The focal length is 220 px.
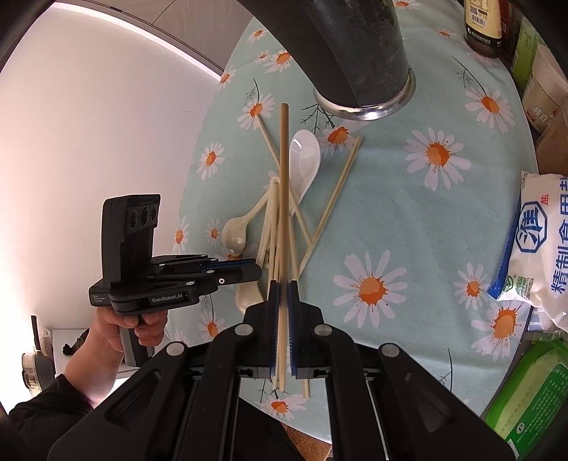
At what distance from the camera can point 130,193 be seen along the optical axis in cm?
110.9

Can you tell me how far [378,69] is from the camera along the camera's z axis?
12.5 centimetres

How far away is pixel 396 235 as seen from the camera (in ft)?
0.537

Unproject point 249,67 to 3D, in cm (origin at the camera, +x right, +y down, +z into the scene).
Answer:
(-5.6, -29.1, 29.3)

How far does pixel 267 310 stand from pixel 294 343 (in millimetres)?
23

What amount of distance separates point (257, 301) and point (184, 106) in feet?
5.155

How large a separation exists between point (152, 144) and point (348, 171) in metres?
1.417

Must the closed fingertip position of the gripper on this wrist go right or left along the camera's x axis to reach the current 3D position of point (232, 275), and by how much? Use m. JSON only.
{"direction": "left", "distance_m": 0.048}

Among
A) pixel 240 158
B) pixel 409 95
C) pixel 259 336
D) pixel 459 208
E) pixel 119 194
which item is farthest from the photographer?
pixel 119 194

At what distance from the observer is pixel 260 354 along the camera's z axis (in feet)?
0.223

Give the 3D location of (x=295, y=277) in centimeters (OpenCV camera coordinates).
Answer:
(1.3, 4.1, 20.9)

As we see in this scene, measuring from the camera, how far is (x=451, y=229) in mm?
137

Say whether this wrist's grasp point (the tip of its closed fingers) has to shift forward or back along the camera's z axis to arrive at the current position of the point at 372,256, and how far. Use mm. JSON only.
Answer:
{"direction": "forward", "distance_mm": 44}

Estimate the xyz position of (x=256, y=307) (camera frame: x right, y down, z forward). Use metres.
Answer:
(-0.012, 0.033, 0.097)

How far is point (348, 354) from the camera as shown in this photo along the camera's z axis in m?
0.063

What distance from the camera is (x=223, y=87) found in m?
0.323

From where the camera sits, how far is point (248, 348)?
71 millimetres

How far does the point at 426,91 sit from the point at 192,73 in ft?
5.523

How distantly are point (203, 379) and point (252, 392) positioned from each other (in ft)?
0.767

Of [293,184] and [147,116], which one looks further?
[147,116]

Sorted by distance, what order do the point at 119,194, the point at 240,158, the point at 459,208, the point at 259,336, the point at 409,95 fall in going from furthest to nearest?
1. the point at 119,194
2. the point at 240,158
3. the point at 409,95
4. the point at 459,208
5. the point at 259,336

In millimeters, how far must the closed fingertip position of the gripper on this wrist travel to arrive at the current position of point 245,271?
91

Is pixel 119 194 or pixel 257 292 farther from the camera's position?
pixel 119 194

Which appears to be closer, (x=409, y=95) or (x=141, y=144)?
(x=409, y=95)

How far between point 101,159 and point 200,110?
2.675 ft

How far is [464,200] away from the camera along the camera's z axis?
0.430 ft

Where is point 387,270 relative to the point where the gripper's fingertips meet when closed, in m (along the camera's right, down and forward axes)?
(0.087, -0.007, 0.036)
